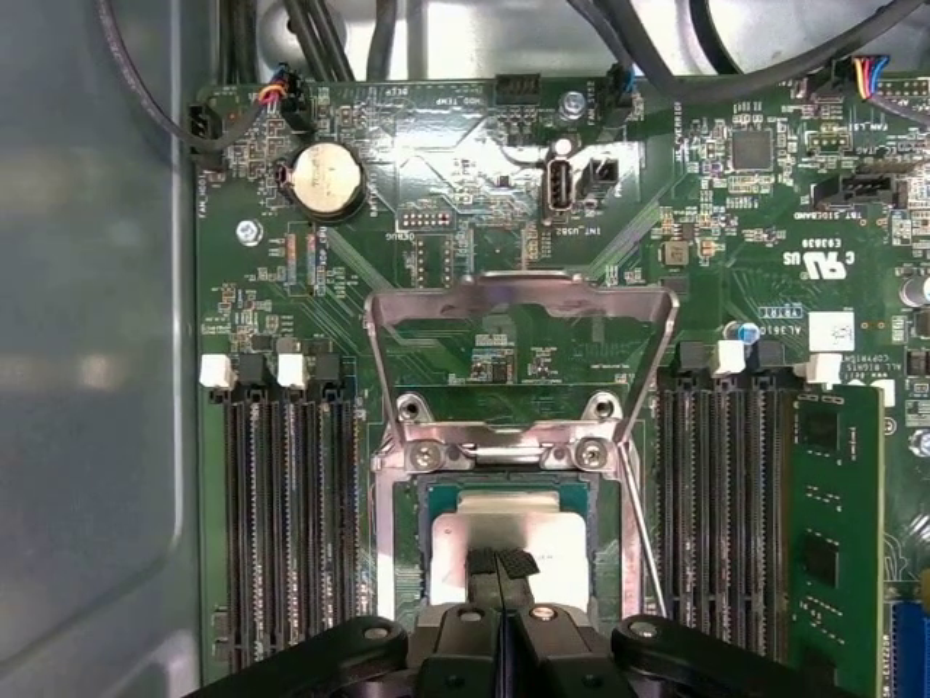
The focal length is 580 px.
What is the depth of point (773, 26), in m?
0.178
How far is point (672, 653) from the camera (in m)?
0.096
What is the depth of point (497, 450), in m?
0.161
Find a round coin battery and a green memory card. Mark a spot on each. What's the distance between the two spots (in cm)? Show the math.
Round coin battery: at (323, 179), depth ≈ 16.2 cm
Green memory card: at (836, 540), depth ≈ 14.2 cm
Difference in the image plane ≈ 16.3 cm
Depth difference = 16.2 - 14.2 = 2.0 cm
Total distance = √(difference in the image plane² + depth difference²) = √(16.3² + 2.0²) = 16.4 cm
